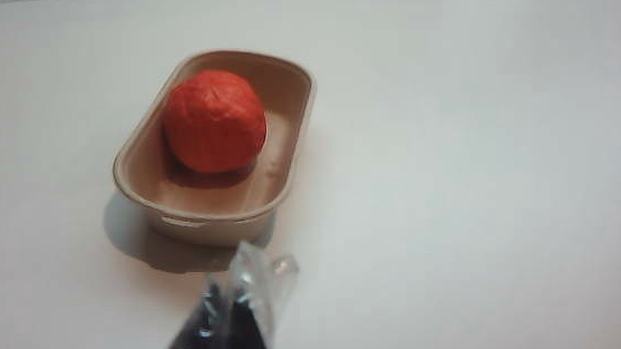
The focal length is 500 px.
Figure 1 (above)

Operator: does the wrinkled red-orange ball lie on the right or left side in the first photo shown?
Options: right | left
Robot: left
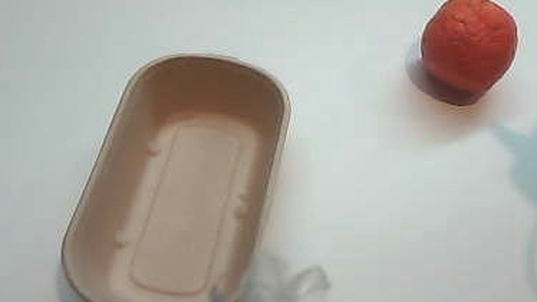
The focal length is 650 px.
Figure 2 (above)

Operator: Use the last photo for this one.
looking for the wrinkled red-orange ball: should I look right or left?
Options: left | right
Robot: right
